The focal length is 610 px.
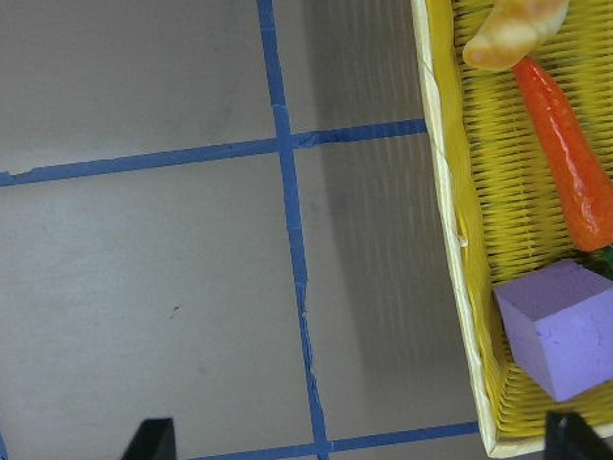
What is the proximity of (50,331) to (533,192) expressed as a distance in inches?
14.02

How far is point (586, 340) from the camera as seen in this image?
1.232 feet

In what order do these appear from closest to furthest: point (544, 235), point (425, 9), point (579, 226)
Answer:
point (425, 9) < point (579, 226) < point (544, 235)

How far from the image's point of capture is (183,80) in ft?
1.305

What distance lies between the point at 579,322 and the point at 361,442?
7.61 inches

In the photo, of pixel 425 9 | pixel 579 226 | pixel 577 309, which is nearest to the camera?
pixel 425 9

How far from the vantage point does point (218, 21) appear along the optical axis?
38.9 centimetres

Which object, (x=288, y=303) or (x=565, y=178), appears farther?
(x=288, y=303)

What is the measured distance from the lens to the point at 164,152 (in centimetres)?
41.0

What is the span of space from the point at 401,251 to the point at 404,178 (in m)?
0.053

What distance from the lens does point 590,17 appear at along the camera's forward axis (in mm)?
390

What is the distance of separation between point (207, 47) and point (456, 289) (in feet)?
0.724

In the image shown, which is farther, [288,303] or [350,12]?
[288,303]

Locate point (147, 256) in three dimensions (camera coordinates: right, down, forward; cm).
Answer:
(-11.2, 1.9, 42.9)

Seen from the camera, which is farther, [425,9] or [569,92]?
[569,92]

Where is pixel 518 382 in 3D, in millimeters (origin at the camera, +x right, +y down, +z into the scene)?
(147, 106, 424)

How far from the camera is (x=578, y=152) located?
386 millimetres

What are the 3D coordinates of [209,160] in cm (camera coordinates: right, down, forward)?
(-6.6, -4.8, 41.3)

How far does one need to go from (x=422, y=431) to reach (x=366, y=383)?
0.200 feet

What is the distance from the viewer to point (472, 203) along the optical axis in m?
0.396

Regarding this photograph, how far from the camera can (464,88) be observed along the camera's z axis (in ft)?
1.308

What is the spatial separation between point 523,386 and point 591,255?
103 millimetres

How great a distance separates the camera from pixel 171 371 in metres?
0.453
